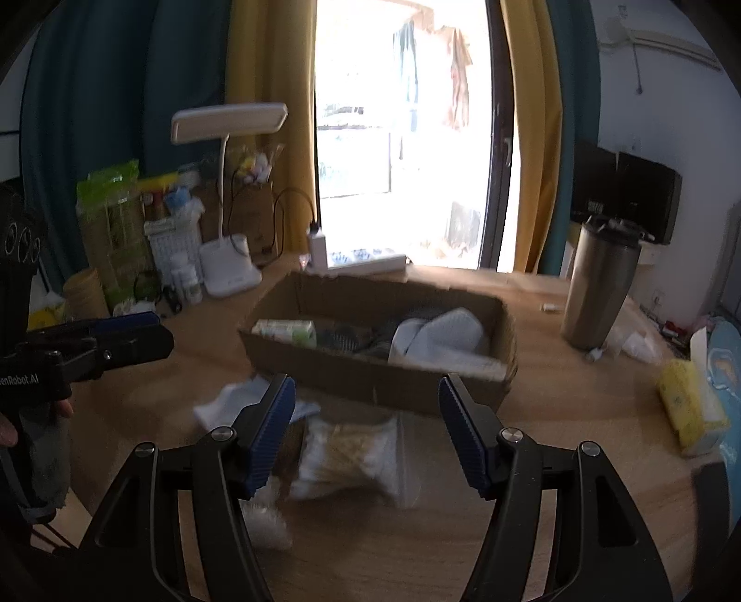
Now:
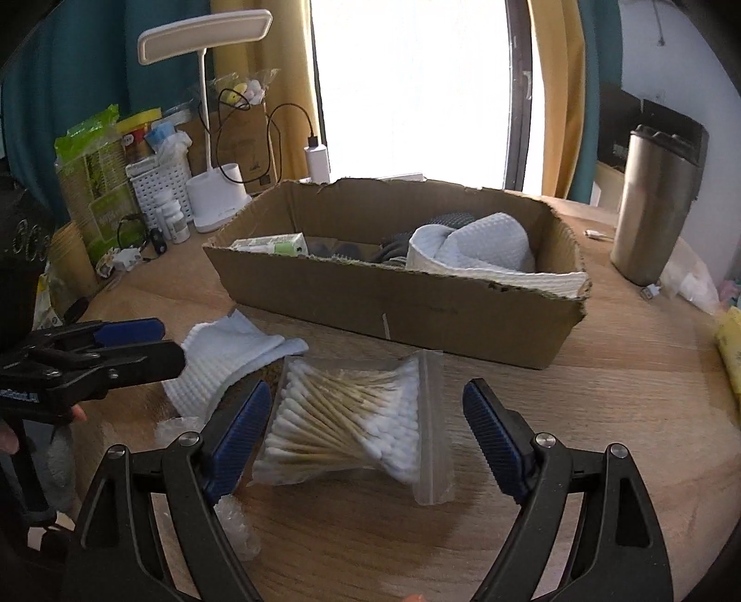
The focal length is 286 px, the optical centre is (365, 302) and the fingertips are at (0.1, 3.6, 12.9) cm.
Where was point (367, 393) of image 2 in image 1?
[363, 439]
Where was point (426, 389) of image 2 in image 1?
[402, 439]
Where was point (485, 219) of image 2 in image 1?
[450, 314]
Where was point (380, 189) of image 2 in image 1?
[371, 287]
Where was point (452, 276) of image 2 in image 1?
[419, 370]
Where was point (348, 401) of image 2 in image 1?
[351, 445]
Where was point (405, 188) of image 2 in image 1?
[390, 287]
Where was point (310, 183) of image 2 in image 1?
[315, 275]
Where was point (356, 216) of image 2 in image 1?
[351, 305]
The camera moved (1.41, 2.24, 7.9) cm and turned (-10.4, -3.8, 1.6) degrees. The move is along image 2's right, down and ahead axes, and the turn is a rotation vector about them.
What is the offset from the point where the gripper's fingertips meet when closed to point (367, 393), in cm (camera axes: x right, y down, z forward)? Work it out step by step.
Match in image 1: (363, 439)
Lens distortion: too large to triangulate
Depth ≈ 13.3 cm
Right of the camera ≈ 0.1 cm
Down from the camera ≈ 4.4 cm
From the fingertips = (right, down, depth) − fingertips = (0.1, 4.4, 13.3) − (0.1, 3.6, 12.9) = (0.0, 0.8, 0.4) cm
If I closed now, would that point be between the fingertips? yes
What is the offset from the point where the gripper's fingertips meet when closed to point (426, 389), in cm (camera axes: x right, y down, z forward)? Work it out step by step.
Match in image 1: (402, 439)
Lens distortion: too large to triangulate
Depth ≈ 13.6 cm
Right of the camera ≈ 3.0 cm
Down from the camera ≈ 4.3 cm
From the fingertips = (right, down, depth) − fingertips = (3.0, 4.3, 13.6) − (0.1, 3.6, 12.9) = (2.9, 0.7, 0.7) cm
If I closed now, would that point be between the fingertips? maybe
